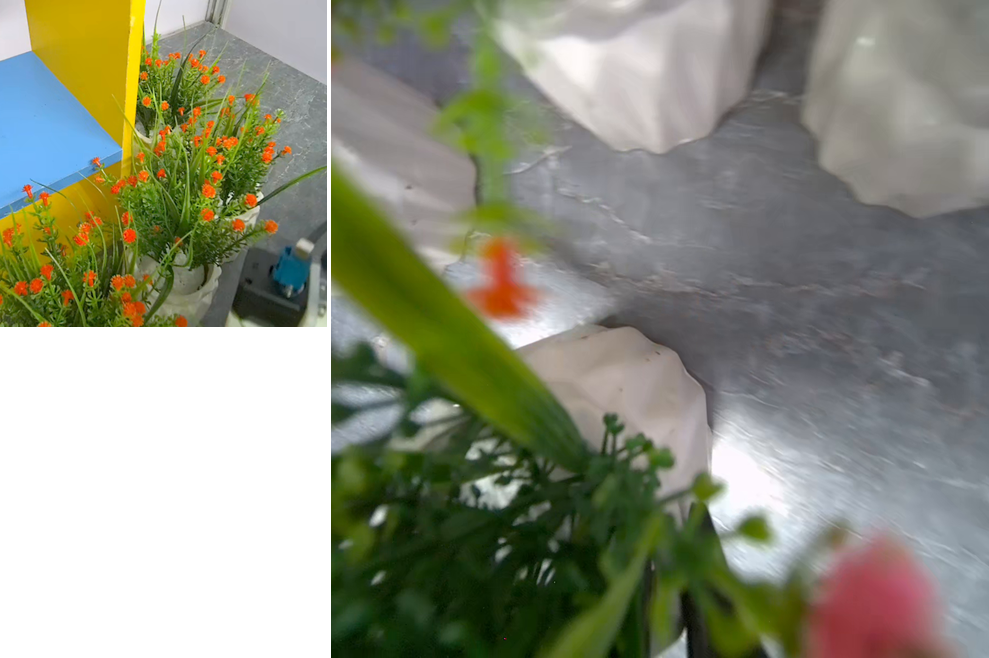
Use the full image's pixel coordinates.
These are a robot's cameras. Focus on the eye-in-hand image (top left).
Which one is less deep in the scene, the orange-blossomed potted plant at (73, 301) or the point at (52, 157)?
the orange-blossomed potted plant at (73, 301)

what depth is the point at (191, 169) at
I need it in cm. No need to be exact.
29 centimeters

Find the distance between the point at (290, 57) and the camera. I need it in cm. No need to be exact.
76 centimeters

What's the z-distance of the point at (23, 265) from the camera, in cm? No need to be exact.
21 centimeters

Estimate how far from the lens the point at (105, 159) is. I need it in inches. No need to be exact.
12 inches

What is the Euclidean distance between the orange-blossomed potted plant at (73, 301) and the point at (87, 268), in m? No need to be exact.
0.02 meters

